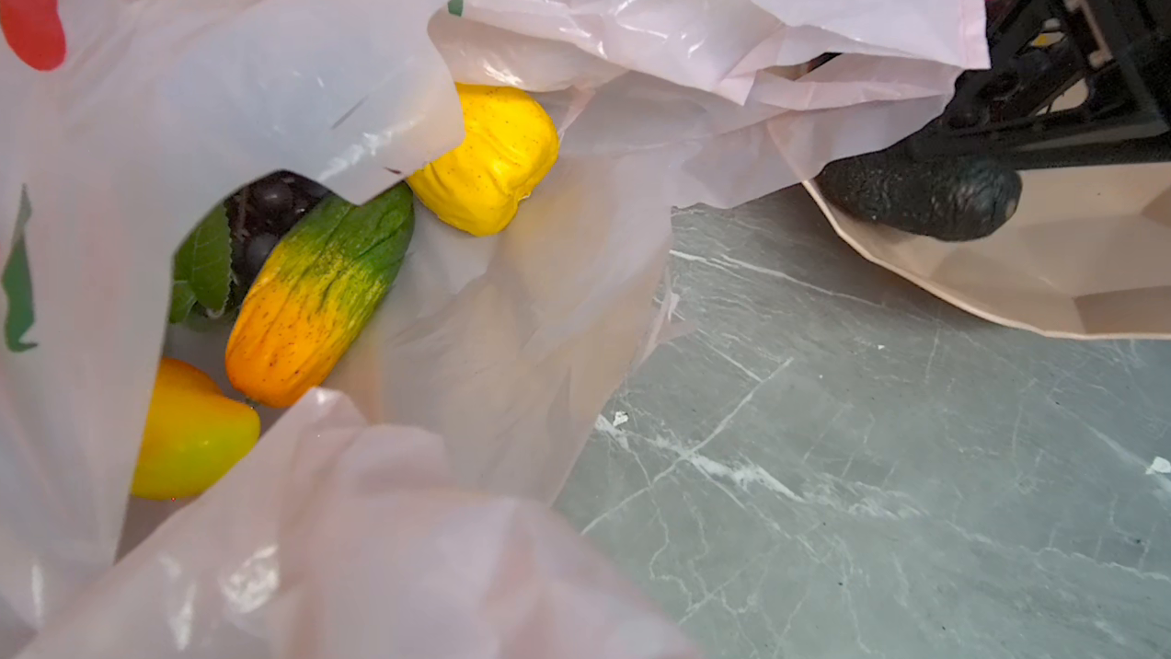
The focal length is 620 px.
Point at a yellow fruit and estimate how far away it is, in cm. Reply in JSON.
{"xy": [474, 184], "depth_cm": 27.6}
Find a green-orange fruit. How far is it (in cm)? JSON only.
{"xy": [327, 276], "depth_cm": 26.2}
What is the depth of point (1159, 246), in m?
0.307
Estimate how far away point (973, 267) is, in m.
0.318
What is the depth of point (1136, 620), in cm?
25.7
